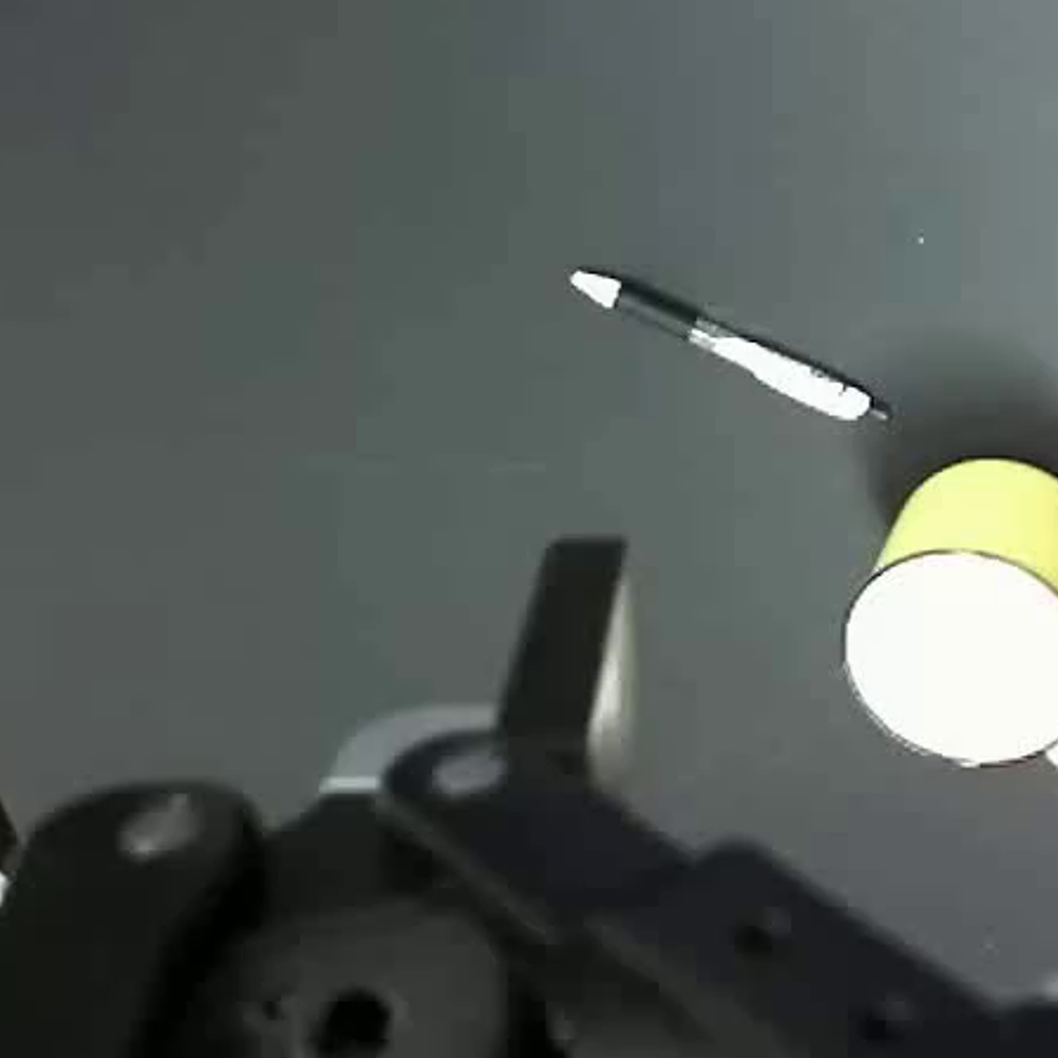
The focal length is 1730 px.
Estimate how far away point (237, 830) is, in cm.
10.8
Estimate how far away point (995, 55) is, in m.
0.632
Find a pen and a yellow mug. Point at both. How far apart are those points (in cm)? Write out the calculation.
Pen: at (830, 393), depth ≈ 70.5 cm
Yellow mug: at (976, 671), depth ≈ 64.5 cm
Difference across the image ≈ 11.7 cm
Depth difference = 70.5 - 64.5 = 6.0 cm
Straight-line distance = √(difference across the image² + depth difference²) = √(11.7² + 6.0²) = 13.1 cm
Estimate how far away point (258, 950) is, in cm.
10.8
